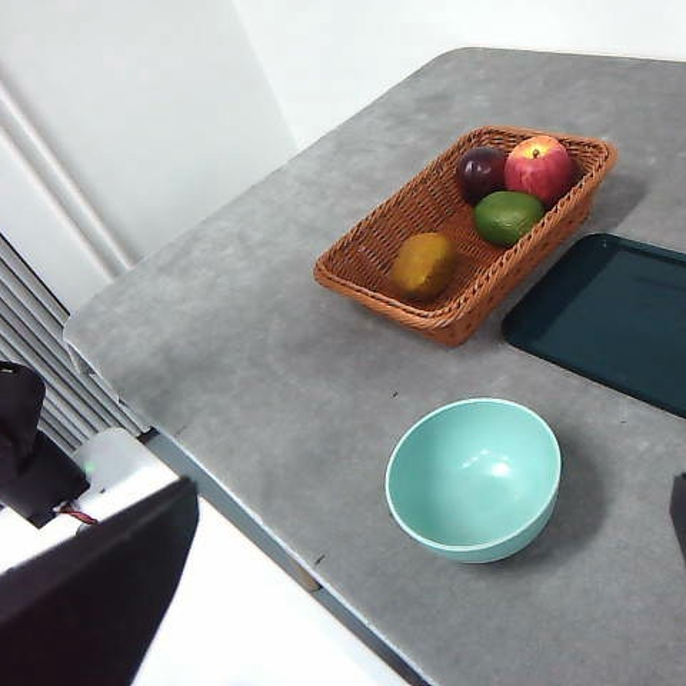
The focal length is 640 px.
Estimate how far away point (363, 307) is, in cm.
67.2
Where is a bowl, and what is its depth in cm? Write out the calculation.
Position in the image: (472, 478)
Edges: (386, 480), (558, 480)
Apparent span = 558 − 386 = 172 px
Actual span ≈ 11.7 cm
Depth = focal length × actual span / apparent span = 640 × 11.7 / 172 = 43.5 cm
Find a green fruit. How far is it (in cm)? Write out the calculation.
Position in the image: (506, 215)
Edges: (483, 237), (525, 194)
Apparent span = √((525 − 483)² + (237 − 194)²) = 60 px
Actual span ≈ 5.9 cm
Depth = focal length × actual span / apparent span = 640 × 5.9 / 60 = 62.9 cm
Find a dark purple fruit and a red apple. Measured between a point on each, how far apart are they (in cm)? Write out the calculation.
Dark purple fruit: at (478, 172), depth ≈ 67.6 cm
Red apple: at (539, 165), depth ≈ 63.7 cm
Difference across the image ≈ 5.8 cm
Depth difference = 67.6 − 63.7 = 3.9 cm
Distance = √(difference across the image² + depth difference²) = √(5.8² + 3.9²) = 7.0 cm
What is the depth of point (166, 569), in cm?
11.1
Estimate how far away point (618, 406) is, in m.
0.503
